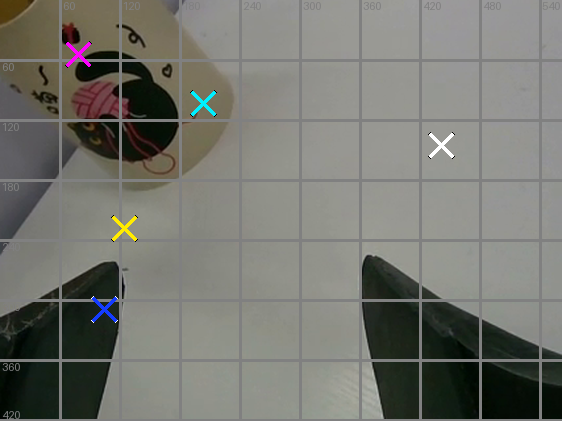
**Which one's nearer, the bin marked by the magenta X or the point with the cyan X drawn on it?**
The bin marked by the magenta X

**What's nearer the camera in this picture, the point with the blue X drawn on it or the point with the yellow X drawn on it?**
The point with the blue X drawn on it

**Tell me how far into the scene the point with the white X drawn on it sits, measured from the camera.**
45.6cm

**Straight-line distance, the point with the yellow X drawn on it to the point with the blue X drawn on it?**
49.8cm

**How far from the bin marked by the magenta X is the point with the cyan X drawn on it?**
15.3cm

